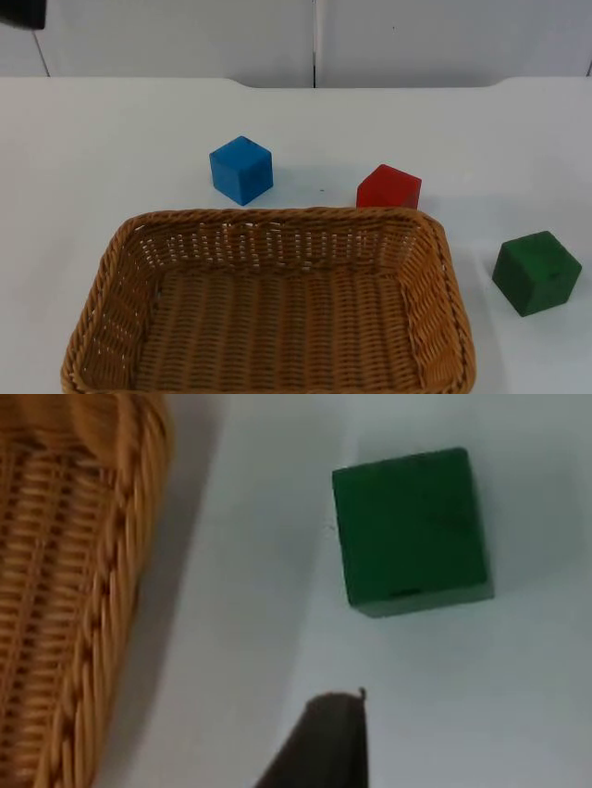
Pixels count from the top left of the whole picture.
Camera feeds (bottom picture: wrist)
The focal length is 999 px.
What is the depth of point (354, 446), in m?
0.402
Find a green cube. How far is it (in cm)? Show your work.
Location: (412, 530)
Endpoints: (341, 545), (482, 521)
Span in pixels = √((482 - 341)² + (545 - 521)²) = 143 px
True span ≈ 4.9 cm
Distance = focal length · true span / span in pixels = 999 · 4.9 / 143 = 34.2 cm
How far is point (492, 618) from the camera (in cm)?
37.9
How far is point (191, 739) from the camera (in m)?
0.382
